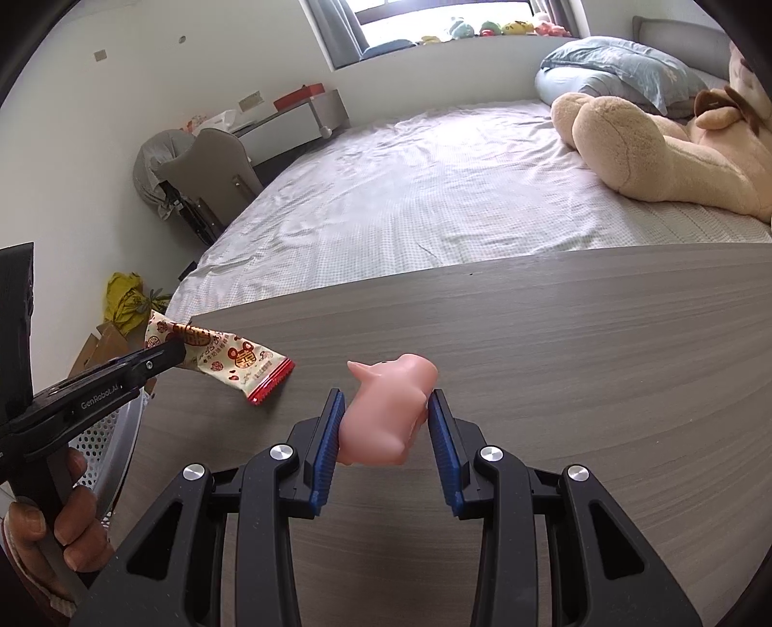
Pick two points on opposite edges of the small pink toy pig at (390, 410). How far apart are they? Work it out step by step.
Real size ≈ 2.8 cm
Opposite edges: (350, 405), (426, 415)
Apparent size = √((426 − 350)² + (415 − 405)²) = 77 px
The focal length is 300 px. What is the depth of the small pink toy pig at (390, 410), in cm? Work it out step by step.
Depth = focal length × real size / apparent size = 300 × 2.8 / 77 = 10.9 cm
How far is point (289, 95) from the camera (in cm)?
110.7
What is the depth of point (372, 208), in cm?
55.7
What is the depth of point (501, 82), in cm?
106.2
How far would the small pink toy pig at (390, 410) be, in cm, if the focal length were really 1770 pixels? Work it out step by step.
Depth = focal length × real size / apparent size = 1770 × 2.8 / 77 = 64.4 cm
